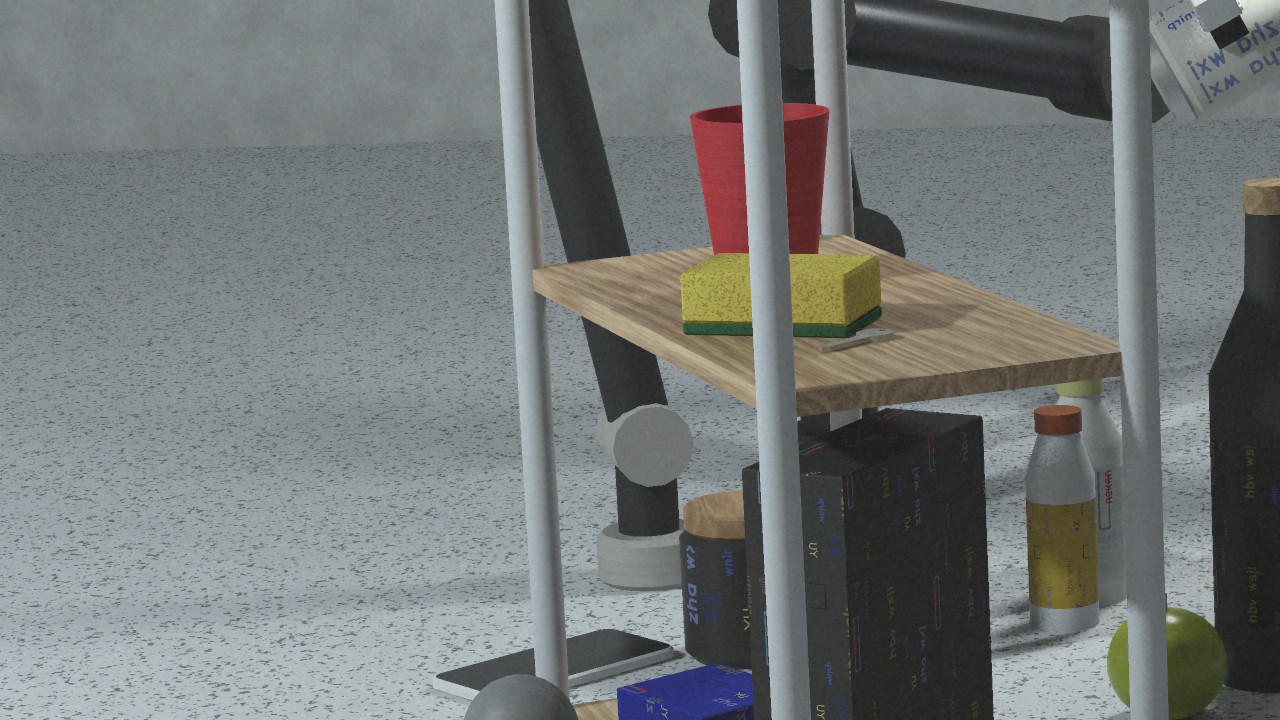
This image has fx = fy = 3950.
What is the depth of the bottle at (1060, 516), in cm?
251.7
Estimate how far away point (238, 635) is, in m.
2.599
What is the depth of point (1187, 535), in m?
2.722
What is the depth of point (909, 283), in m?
2.187
